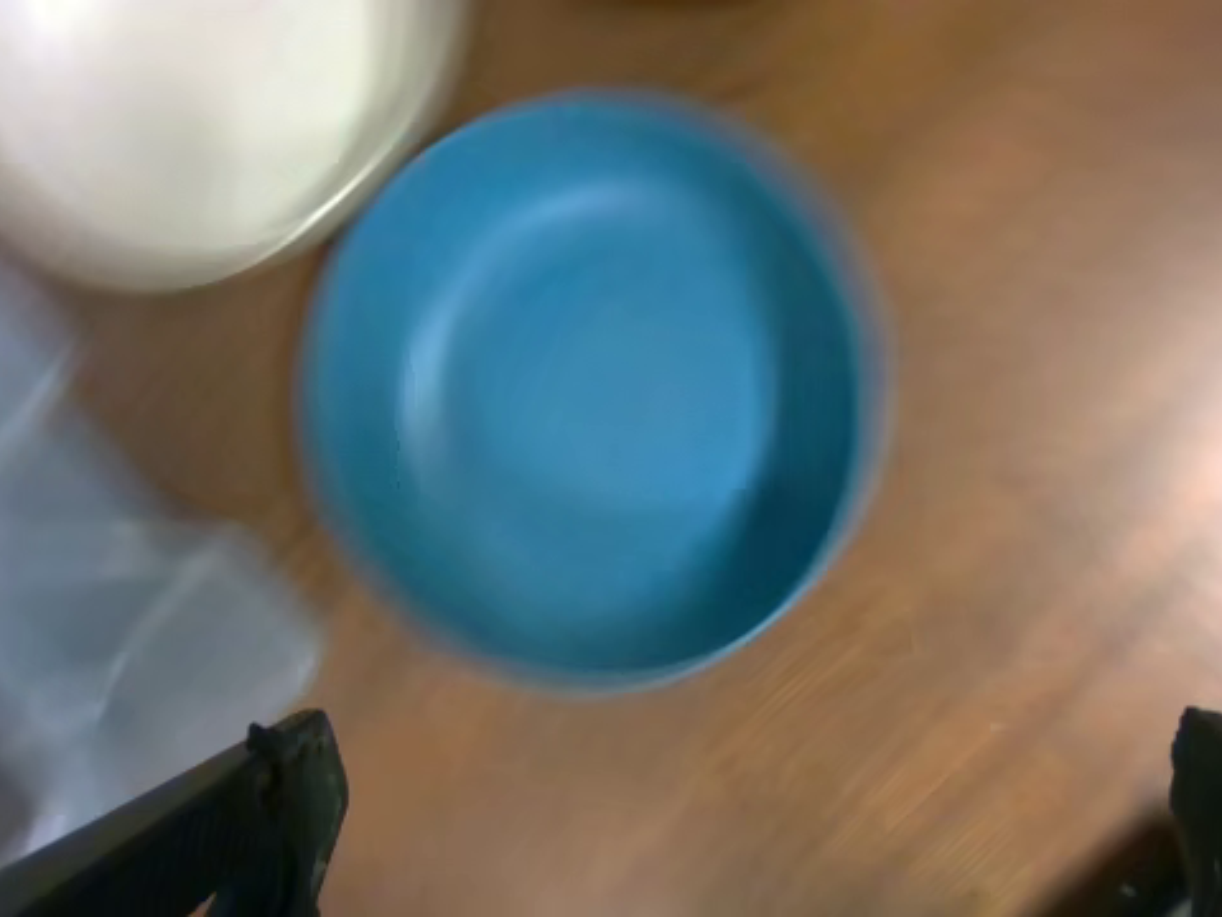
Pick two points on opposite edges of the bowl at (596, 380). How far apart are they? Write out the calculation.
Actual size ≈ 20.3 cm
Edges: (392, 182), (803, 593)
Size in pixels = √((803 − 392)² + (593 − 182)²) = 581 px
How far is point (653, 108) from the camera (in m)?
0.295
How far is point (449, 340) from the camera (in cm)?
33.1
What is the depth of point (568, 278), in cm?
32.6
